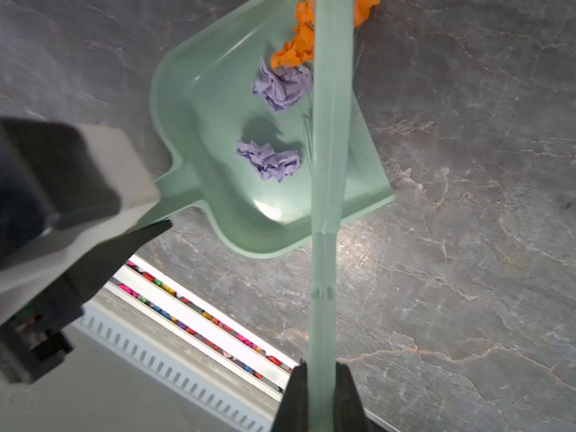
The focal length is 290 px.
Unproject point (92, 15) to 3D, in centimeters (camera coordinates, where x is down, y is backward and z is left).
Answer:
(-13.6, -22.7, 14.0)

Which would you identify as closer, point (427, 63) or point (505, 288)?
point (427, 63)

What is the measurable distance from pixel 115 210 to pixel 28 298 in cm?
5.6

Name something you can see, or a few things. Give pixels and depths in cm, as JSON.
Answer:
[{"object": "orange wad", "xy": [296, 47], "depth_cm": 18.5}, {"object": "brush", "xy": [329, 149], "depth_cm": 7.7}]

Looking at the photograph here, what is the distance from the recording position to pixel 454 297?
22.0cm

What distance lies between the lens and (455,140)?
0.18 m

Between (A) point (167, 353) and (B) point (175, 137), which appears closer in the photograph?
(B) point (175, 137)

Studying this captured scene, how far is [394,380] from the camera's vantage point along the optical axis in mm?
262

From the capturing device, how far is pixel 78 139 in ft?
0.32

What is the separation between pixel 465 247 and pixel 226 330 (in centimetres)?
23.8

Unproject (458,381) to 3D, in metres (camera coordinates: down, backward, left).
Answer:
(0.141, -0.244, -0.155)

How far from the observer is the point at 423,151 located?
19.2cm

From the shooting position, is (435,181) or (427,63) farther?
(435,181)

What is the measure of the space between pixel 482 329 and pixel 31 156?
286 millimetres

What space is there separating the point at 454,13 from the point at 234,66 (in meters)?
0.14

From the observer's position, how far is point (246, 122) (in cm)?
21.7

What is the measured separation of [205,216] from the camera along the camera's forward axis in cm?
25.8

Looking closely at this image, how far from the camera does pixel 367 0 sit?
0.551 feet
